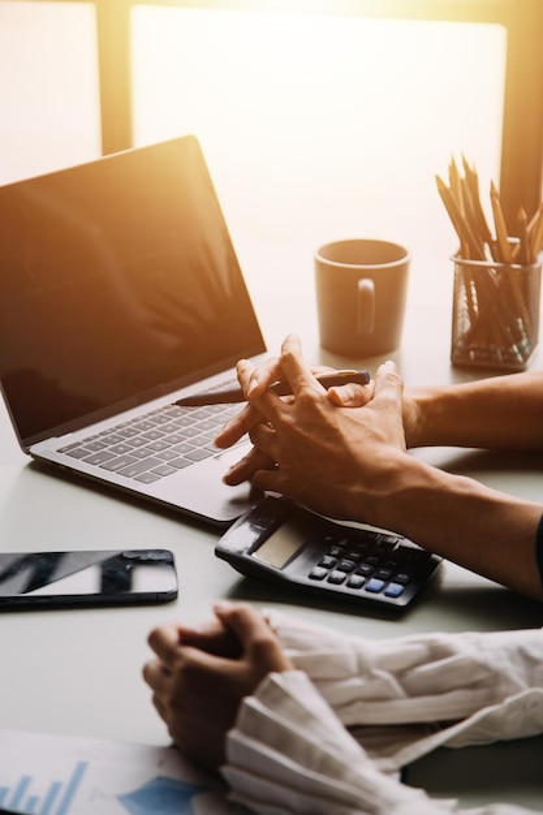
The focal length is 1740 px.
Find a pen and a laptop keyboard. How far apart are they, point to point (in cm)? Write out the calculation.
Pen: at (278, 388), depth: about 120.5 cm
Laptop keyboard: at (155, 442), depth: about 121.8 cm
Difference in the image plane: about 9.4 cm
Depth difference = 121.8 - 120.5 = 1.3 cm
Distance = sqrt(difference in the image plane^2 + depth difference^2) = sqrt(9.4^2 + 1.3^2) = 9.5 cm
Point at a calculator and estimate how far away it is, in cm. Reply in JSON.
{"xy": [327, 556], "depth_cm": 106.8}
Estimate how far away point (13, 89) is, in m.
1.755
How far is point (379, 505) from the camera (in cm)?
110.2
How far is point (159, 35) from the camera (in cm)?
169.9
